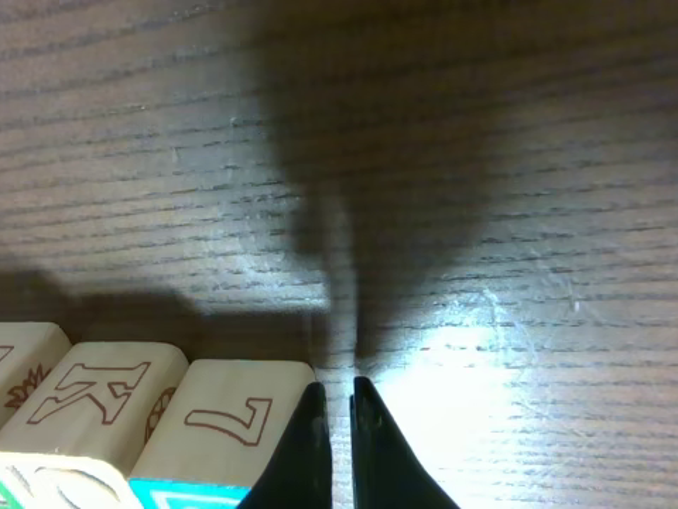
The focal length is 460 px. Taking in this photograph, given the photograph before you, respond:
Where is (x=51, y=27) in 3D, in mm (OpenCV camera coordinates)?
(-46, -36, 71)

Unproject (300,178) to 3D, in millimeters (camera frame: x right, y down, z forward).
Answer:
(-7, -13, 79)

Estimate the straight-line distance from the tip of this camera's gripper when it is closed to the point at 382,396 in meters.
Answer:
0.02

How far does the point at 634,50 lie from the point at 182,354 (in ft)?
0.34

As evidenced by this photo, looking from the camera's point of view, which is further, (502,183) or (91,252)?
(91,252)

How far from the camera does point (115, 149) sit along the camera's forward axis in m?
0.08

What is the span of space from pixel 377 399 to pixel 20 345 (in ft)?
0.27

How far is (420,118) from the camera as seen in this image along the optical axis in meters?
0.07

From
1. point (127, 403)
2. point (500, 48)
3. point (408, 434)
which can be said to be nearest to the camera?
point (500, 48)

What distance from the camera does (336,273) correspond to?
3.48 inches

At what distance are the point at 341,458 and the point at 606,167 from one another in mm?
93

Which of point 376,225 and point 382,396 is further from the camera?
point 382,396

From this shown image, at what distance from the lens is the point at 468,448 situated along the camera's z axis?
0.11 m

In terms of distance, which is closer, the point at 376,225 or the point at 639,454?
the point at 376,225

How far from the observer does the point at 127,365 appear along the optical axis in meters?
0.10

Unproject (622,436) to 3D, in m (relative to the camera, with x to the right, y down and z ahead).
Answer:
(0.061, 0.039, 0.100)

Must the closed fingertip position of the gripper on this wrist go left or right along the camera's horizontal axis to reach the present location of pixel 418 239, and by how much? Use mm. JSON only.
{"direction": "right", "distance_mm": 17}

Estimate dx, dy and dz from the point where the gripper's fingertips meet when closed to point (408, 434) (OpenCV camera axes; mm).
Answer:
(20, 9, 16)

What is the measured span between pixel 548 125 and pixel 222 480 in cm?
7.8

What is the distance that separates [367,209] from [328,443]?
41 millimetres

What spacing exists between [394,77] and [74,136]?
5.8 cm

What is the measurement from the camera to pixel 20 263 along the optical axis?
100 mm

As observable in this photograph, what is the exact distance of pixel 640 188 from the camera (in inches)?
2.81

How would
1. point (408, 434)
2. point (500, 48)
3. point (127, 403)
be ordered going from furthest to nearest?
1. point (408, 434)
2. point (127, 403)
3. point (500, 48)

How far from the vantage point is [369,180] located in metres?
0.08

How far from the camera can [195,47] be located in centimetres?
6.9
